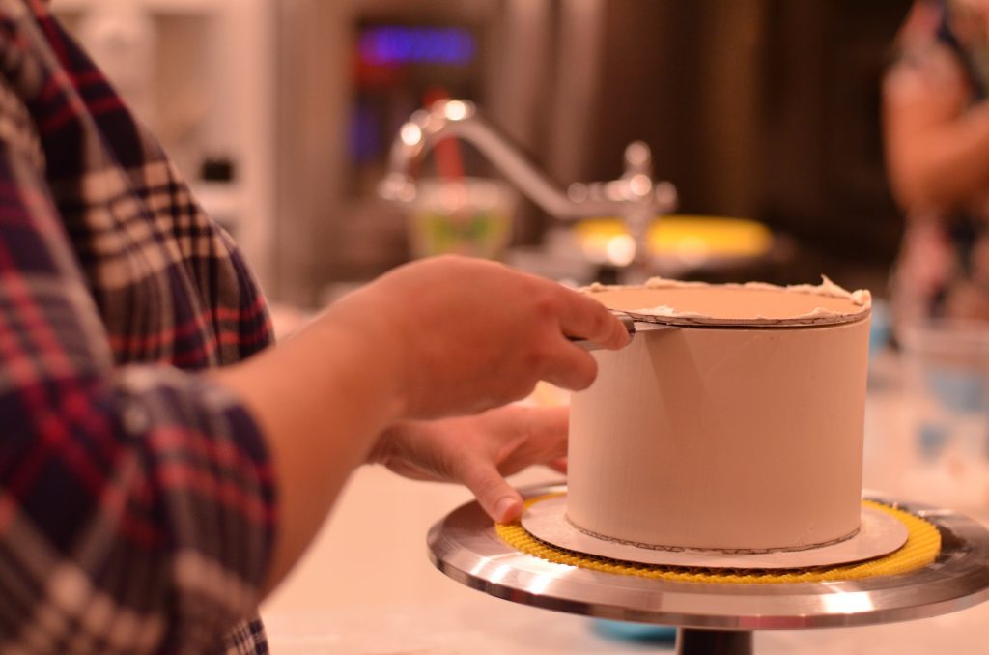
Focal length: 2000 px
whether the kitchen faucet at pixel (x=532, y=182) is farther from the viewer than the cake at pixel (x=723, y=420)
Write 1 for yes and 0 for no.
1
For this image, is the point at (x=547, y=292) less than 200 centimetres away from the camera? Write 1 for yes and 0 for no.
1
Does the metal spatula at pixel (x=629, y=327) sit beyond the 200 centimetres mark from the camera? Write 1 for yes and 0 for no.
0
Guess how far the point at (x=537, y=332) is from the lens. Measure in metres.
0.912 metres
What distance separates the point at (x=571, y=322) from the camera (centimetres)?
93.1 centimetres
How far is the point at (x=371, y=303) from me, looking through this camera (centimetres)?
86.2 centimetres
